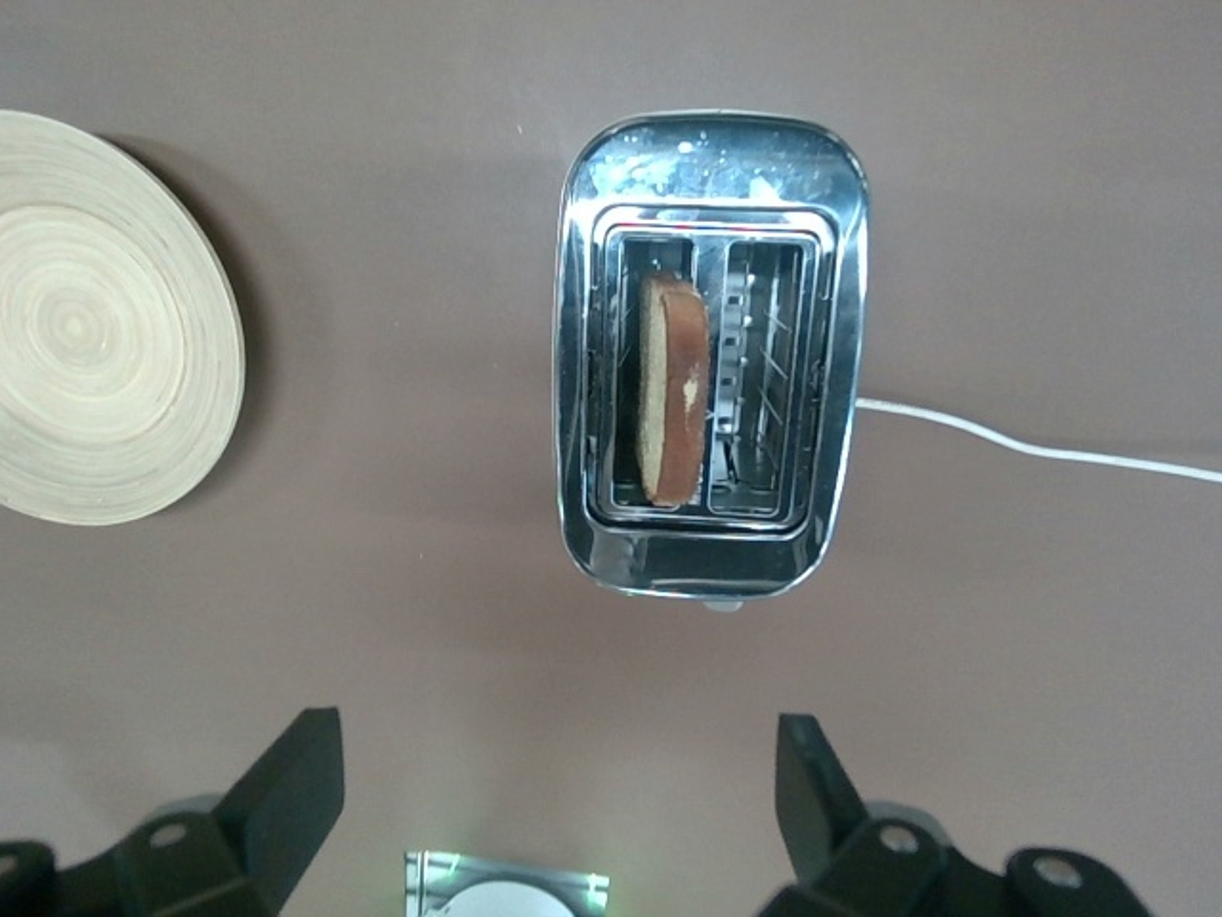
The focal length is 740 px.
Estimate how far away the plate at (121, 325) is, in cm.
56.1
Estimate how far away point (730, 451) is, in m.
0.397
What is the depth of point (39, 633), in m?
0.664
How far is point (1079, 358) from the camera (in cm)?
53.5
